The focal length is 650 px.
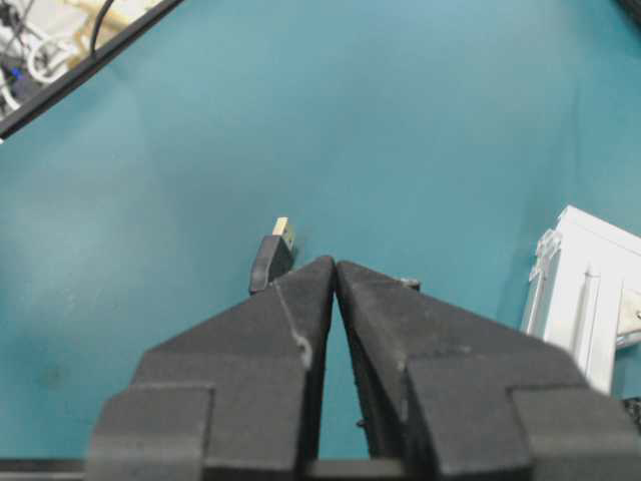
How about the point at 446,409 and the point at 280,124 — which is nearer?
the point at 446,409

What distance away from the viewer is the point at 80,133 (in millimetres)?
305

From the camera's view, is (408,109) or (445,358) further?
(408,109)

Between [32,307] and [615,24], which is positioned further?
[615,24]

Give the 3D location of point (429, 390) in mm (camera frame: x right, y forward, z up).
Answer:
(13, 73, -16)

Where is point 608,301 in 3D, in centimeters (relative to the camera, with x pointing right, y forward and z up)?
(12.2, 27.1, -2.1)

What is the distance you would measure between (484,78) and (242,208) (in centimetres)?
20.4

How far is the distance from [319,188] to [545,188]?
0.422 feet

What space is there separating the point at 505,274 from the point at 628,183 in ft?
0.40

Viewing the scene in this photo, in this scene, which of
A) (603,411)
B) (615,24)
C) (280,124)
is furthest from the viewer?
(615,24)

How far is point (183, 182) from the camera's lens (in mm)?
298

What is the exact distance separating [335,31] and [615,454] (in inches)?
15.10

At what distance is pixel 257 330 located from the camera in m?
0.09

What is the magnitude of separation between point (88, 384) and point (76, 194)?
9.2cm

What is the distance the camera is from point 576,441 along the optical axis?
6.5 cm

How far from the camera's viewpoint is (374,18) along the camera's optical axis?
0.43 m

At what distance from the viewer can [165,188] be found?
0.29m

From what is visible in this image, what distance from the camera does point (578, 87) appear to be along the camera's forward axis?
0.43m

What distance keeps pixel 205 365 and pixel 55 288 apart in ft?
0.63

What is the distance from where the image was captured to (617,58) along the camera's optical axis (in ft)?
1.55

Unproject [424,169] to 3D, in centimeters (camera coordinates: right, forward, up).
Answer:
(5.7, 34.2, 4.2)

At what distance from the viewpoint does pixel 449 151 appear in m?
0.36

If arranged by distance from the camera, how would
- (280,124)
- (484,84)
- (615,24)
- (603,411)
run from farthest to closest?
(615,24), (484,84), (280,124), (603,411)
